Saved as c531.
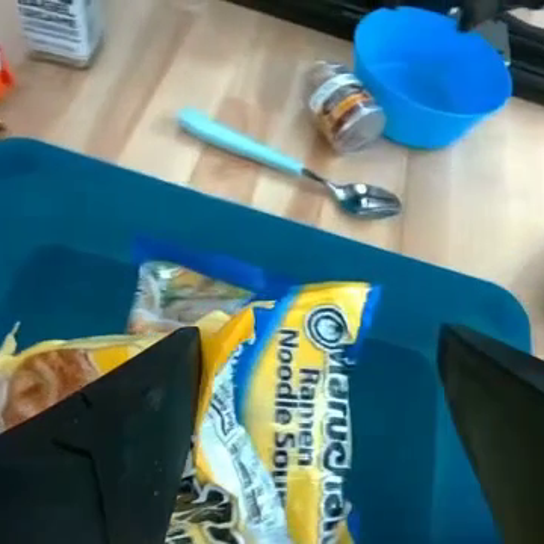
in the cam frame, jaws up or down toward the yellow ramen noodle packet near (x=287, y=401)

down

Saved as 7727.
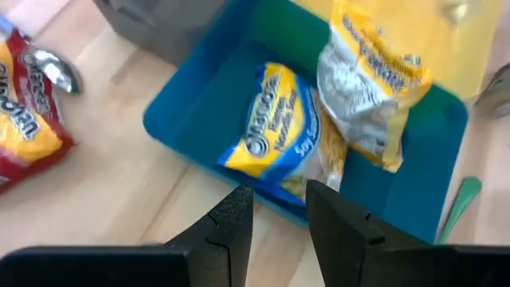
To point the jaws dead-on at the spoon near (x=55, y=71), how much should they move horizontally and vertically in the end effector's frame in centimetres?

left 21.1, up 3.9

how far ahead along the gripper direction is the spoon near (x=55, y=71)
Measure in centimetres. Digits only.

16.5

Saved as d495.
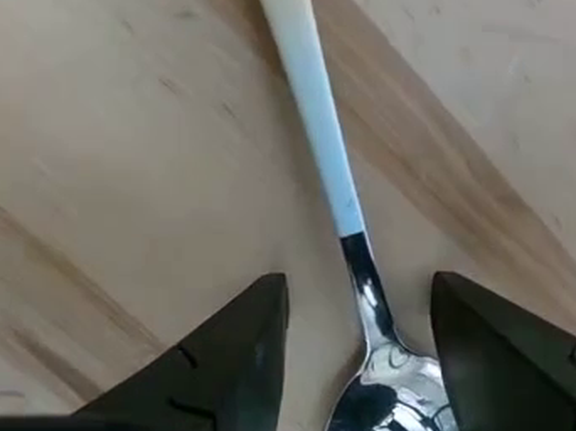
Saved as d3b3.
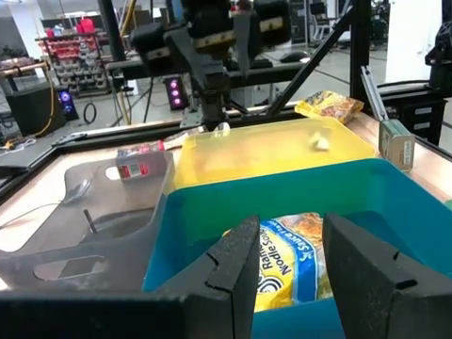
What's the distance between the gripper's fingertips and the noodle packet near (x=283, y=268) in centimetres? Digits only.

13.3

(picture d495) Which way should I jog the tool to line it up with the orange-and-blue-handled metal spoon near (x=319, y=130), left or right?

left

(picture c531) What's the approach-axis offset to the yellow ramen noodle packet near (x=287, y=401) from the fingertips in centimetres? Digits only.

6.8

